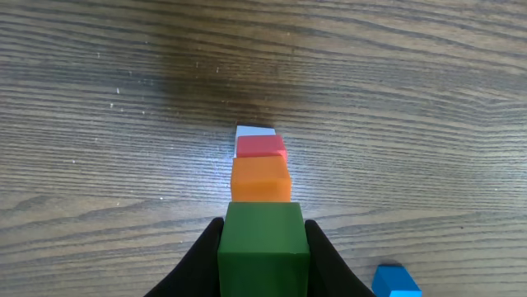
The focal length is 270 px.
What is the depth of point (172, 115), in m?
0.18
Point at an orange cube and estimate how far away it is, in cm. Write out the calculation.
Pixel: (260, 178)
Opposite edges: (231, 179), (290, 179)
Size in pixels = 290 - 231 = 59 px
Real size ~ 2.6 cm
Distance = focal length * real size / size in pixels = 270 * 2.6 / 59 = 11.9 cm
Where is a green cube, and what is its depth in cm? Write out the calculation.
Pixel: (264, 247)
Opposite edges: (218, 249), (308, 249)
Size in pixels = 308 - 218 = 90 px
Real size ~ 2.6 cm
Distance = focal length * real size / size in pixels = 270 * 2.6 / 90 = 7.8 cm
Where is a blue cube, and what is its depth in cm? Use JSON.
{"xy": [394, 284], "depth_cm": 21.7}
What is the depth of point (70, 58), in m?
0.16
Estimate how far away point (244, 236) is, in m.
0.08
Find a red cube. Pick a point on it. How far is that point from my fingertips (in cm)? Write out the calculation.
Where the fingertips would meet: at (263, 234), depth ~ 9.9 cm
Red cube: at (264, 145), depth ~ 14.5 cm
Ahead = object depth - fingertip depth = 14.5 - 9.9 = 4.6 cm
Right of the fingertips ~ 0.1 cm
Down from the fingertips ~ -3.4 cm
Distance = sqrt(ahead**2 + right**2 + down**2) = sqrt(4.6**2 + 0.1**2 + (-3.4)**2) = 5.7 cm
